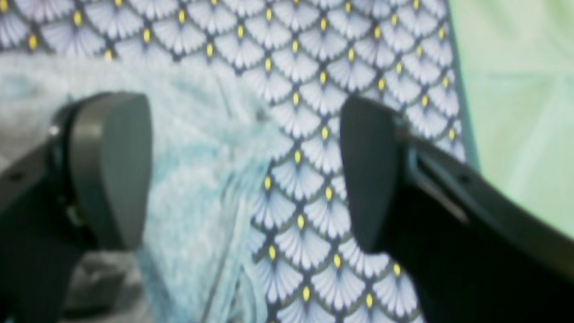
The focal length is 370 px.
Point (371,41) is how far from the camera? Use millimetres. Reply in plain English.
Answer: Relative to the camera, point (371,41) sits at a depth of 271mm.
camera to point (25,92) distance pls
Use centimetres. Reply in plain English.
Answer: Relative to the camera, point (25,92) sits at a depth of 15.3cm.
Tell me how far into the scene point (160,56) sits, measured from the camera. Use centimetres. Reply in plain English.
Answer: From the lens, point (160,56) is about 21.4cm away.
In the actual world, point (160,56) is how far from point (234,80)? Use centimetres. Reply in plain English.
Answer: The actual distance between point (160,56) and point (234,80) is close to 4.8cm.
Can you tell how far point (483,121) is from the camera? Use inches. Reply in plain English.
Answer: Seen from the camera, point (483,121) lies at a depth of 11.9in.
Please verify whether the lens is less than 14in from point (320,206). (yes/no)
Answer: yes
